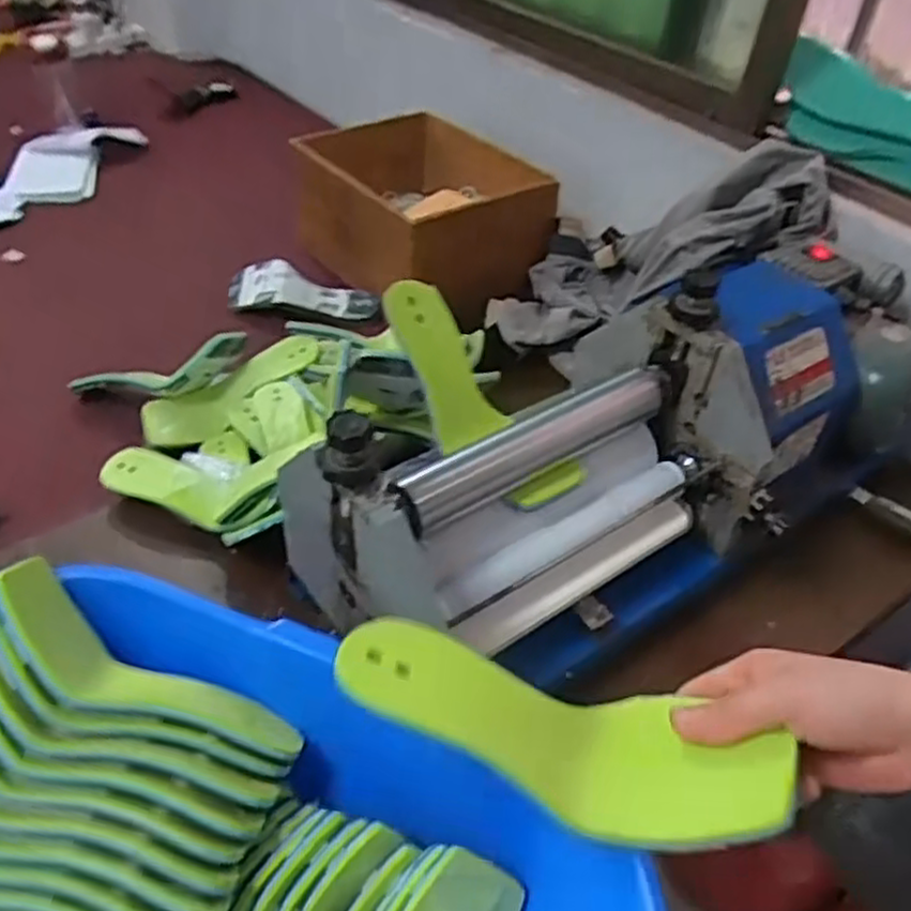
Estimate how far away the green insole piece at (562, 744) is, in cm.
38.6
